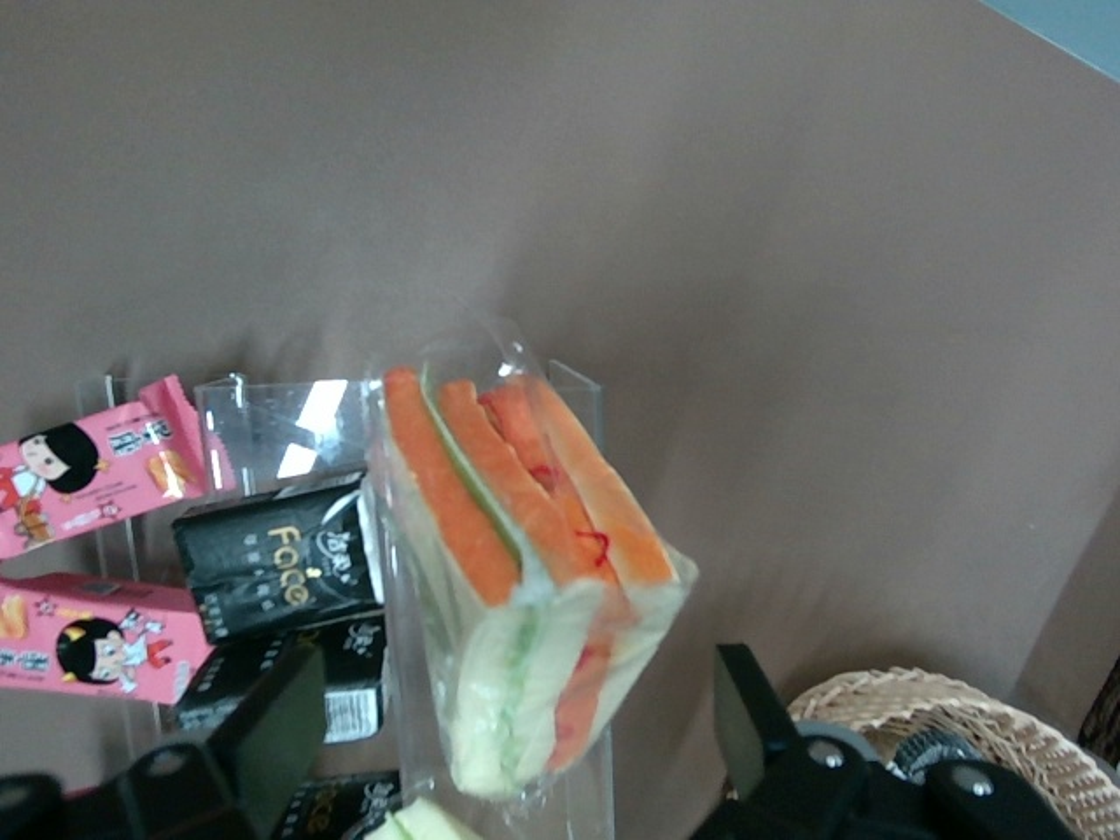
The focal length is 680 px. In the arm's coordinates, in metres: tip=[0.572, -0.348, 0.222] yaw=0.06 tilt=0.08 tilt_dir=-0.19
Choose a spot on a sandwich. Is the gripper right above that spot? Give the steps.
Sandwich: at (518, 578)
Spot straight below the gripper: (525, 652)
Error right in the image ≈ 0.000 m
Error up in the image ≈ 0.027 m
Image right, in the arm's axes = (cos(yaw), sin(yaw)) = (cos(0.06), sin(0.06)) = (0.998, 0.060)
Image up, in the arm's axes = (-sin(yaw), cos(yaw)) = (-0.060, 0.998)
Move = error right × image right + error up × image up = 0.000 × (0.998, 0.060) + 0.027 × (-0.060, 0.998) = (-0.002, 0.027) m
Target = tip + move = (0.572, -0.348) + (-0.002, 0.027) = (0.570, -0.321) m
Distance to move = √((-0.002)² + 0.027²) = 0.027 m
Lined up (within 0.02 m)? 0.027 ≥ 0.02, so no
